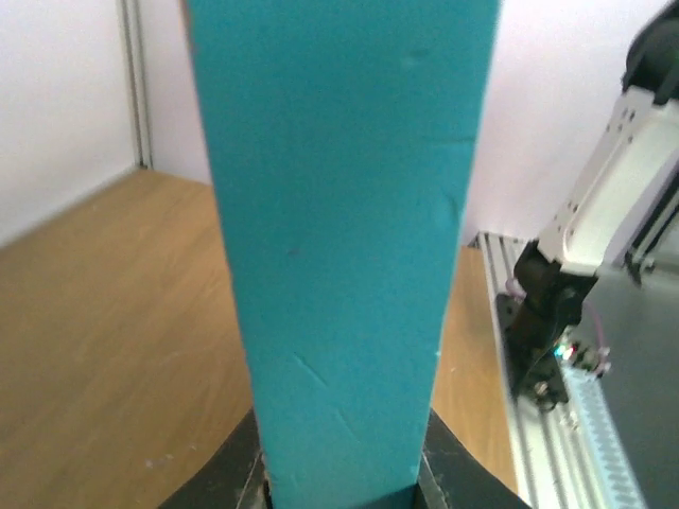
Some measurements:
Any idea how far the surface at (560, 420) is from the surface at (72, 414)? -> approx. 0.526m
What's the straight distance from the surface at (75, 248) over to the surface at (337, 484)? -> approx. 0.666m
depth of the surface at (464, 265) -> approx. 0.736m
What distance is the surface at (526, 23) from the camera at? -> approx. 0.639m
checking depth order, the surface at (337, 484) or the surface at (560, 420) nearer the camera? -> the surface at (337, 484)
